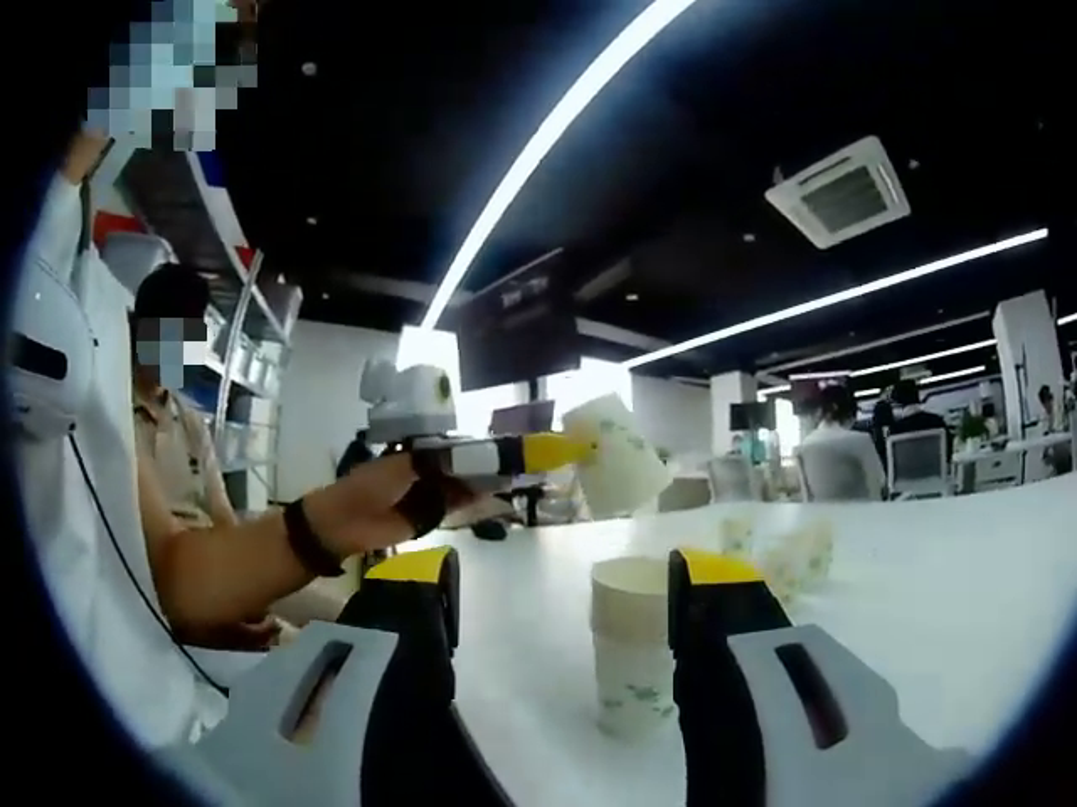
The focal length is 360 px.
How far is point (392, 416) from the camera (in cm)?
26.2
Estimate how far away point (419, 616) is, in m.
0.07
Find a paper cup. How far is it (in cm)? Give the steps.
Location: (626, 474)
Edge pixels: (586, 403), (638, 507)
Apparent size = √((638 − 586)² + (507 − 403)²) = 116 px
Physical size ≈ 8.4 cm
Depth = focal length × physical size / apparent size = 360 × 8.4 / 116 = 26.1 cm
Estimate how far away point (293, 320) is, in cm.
286.6
